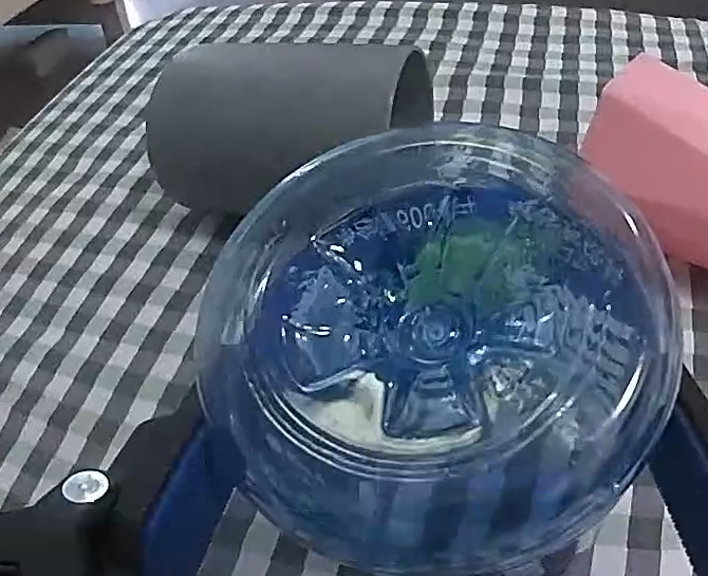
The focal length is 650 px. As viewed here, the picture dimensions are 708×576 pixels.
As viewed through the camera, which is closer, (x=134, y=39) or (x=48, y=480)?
(x=48, y=480)

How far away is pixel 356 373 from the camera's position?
0.094m

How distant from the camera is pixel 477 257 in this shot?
0.099 m

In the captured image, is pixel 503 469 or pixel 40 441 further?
pixel 40 441

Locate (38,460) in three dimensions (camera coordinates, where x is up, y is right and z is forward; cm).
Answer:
(-6.1, -10.8, 20.0)

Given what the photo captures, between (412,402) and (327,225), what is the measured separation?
1.33 inches

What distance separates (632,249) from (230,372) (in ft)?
0.209

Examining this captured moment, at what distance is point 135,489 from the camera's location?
81mm

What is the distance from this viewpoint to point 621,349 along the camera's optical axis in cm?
8.6

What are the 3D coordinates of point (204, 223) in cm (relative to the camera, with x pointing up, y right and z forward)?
(2.6, -6.4, 27.2)

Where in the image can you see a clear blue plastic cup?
(441, 368)

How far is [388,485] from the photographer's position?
84 millimetres

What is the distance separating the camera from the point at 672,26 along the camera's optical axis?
0.341 meters

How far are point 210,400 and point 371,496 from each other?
2.9 centimetres

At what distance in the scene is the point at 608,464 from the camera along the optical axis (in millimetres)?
81

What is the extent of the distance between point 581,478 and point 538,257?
0.113 ft

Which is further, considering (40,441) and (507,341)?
(40,441)

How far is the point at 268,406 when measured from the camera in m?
0.094
